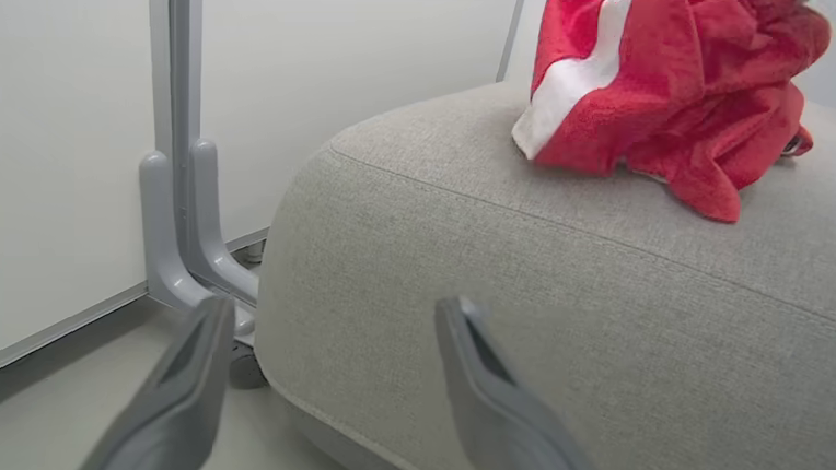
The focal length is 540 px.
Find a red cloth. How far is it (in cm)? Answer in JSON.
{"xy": [681, 40], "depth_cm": 28.3}
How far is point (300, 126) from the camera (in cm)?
81.5
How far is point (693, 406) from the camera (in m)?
0.280
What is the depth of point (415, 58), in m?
1.022
